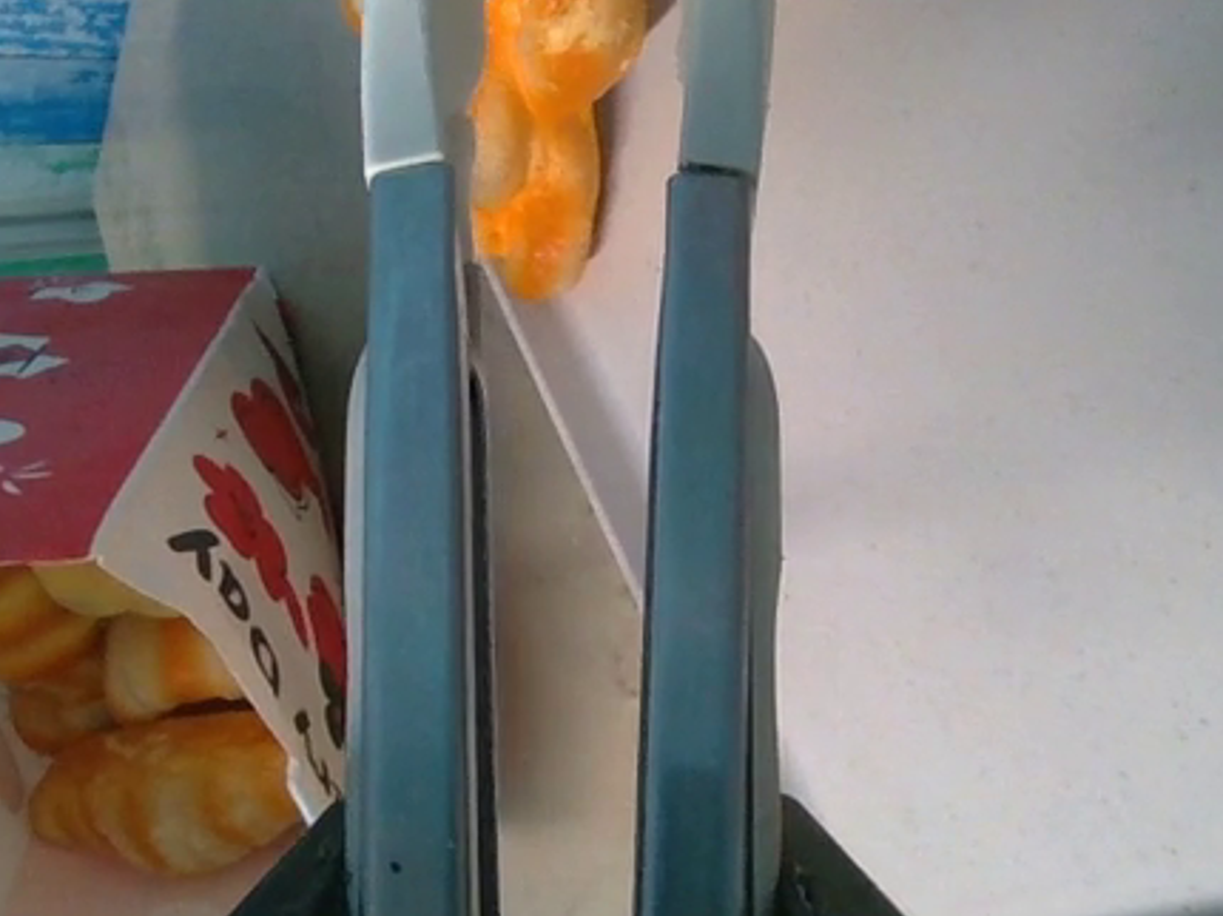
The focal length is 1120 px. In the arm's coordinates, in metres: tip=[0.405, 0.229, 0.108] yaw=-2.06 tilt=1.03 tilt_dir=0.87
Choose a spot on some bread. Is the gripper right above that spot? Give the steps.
Bread: pixel (177, 795)
Where the gripper would land: (1202, 605)
Error right in the picture: about -0.266 m
Error up in the picture: about -0.146 m
Picture right, in the arm's axes = (cos(yaw), sin(yaw)) = (cos(-2.06), sin(-2.06)) = (-0.470, -0.883)
Picture up, in the arm's axes = (-sin(yaw), cos(yaw)) = (0.883, -0.470)
Move = error right * picture right + error up * picture up = -0.266 * (-0.470, -0.883) + (-0.146) * (0.883, -0.470) = (-0.004, 0.303) m
New position = tip + move = (0.405, 0.229) + (-0.004, 0.303) = (0.401, 0.532) m
Distance to move = sqrt((-0.004)^2 + 0.303^2) = 0.303 m
Lined up (within 0.02 m)? 0.303 >= 0.02, so no
